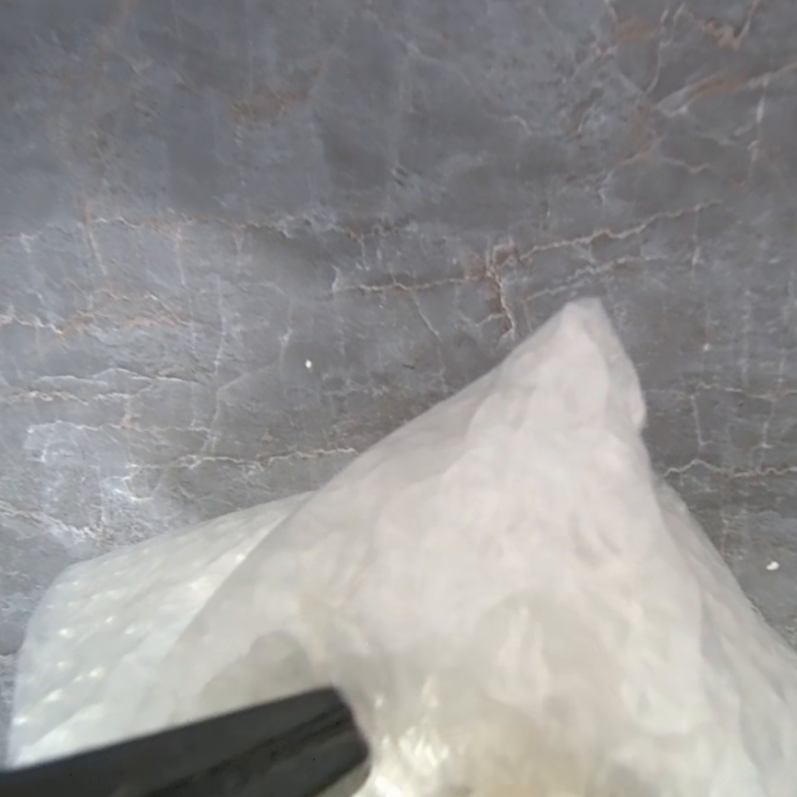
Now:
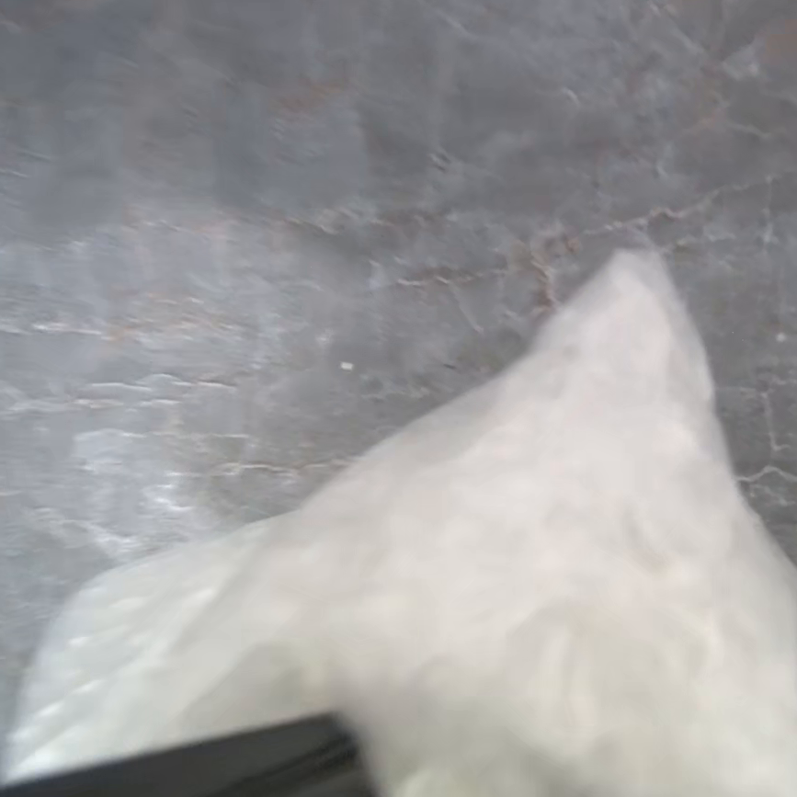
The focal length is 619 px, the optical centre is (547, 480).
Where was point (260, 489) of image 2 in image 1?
[221, 480]
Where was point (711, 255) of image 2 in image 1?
[646, 273]
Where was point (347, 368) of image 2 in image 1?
[309, 366]
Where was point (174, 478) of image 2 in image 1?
[132, 470]
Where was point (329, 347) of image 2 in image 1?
[290, 345]
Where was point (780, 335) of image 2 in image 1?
[706, 345]
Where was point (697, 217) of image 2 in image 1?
[634, 239]
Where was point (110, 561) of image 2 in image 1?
[66, 551]
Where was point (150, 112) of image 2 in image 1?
[102, 110]
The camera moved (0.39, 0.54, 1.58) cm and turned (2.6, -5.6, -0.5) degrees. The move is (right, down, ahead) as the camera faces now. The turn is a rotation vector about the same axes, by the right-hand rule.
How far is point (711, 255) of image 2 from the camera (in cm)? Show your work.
In image 1: (646, 273)
Lens distortion: small, but non-square pixels can throw off triangulation
Estimated depth ~ 13.3 cm
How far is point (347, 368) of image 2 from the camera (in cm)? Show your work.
In image 1: (309, 366)
Lens distortion: small
With the camera's turn undone = (309, 366) rotated by (-2.6, 5.6, 0.5) degrees = (378, 396)
Shift in x = 378 - 347 = 31 px
Pixels from centre = 378 - 547 = -169 px
Depth = (focal length * move right - pixels from centre * move ahead) / shift = (619 * 0.39 - (-169) * 1.58) / 31 = (241.41 - (-267.02)) / 31 = 508.43 / 31 = 16.4 cm
